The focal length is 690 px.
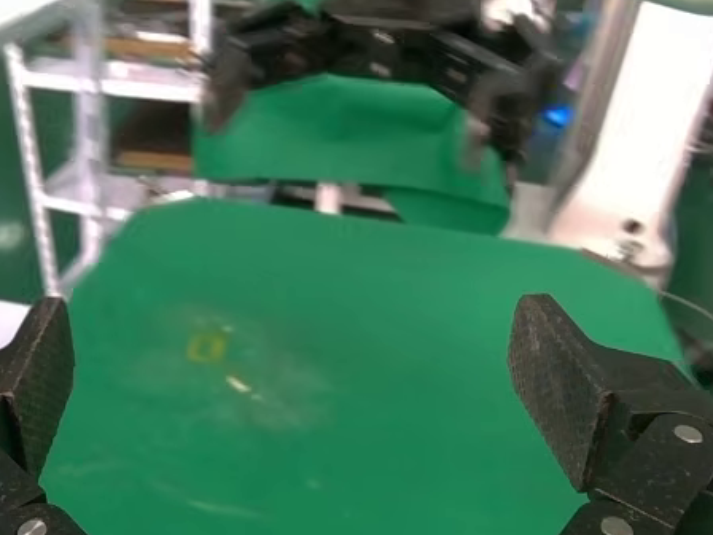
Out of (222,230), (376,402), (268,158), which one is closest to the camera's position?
(376,402)

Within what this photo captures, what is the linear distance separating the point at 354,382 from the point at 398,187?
86.5cm

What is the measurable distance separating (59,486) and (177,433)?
9.6 cm

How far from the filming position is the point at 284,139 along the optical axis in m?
1.300

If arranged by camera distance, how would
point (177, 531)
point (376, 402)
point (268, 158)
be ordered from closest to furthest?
point (177, 531) → point (376, 402) → point (268, 158)

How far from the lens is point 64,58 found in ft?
5.107

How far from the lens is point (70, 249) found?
2.028 metres

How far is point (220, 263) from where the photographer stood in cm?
72.8

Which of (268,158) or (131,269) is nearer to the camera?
(131,269)

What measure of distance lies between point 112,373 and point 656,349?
1.681ft

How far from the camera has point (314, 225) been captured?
0.828 meters

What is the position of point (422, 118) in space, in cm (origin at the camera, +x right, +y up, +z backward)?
(11.9, 28.5, -136.6)

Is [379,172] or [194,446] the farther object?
[379,172]

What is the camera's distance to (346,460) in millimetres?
529

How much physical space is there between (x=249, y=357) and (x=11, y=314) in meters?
0.349

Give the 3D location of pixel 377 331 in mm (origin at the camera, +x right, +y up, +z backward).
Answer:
(17, -62, -673)

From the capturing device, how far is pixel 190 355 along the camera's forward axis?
597 mm

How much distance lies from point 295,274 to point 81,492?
33.7 cm

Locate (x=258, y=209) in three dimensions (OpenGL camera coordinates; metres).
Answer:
(-0.122, 0.071, -0.843)

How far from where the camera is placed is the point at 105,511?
0.448 m

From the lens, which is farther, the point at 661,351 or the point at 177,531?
the point at 661,351

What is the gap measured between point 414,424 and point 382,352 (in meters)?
0.089

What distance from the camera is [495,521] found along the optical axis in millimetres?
506
